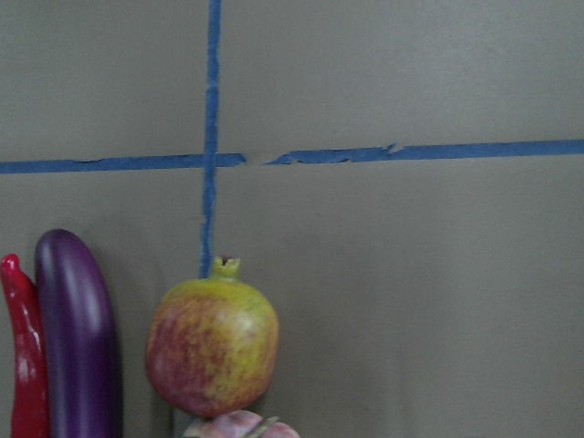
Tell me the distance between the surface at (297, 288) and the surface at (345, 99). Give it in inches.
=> 5.5 in
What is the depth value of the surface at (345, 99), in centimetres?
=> 30.6 cm
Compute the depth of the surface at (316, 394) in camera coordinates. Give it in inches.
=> 10.6 in
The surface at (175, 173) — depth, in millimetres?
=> 313 mm
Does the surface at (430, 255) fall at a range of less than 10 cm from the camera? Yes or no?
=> No
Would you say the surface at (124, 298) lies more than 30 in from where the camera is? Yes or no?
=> No
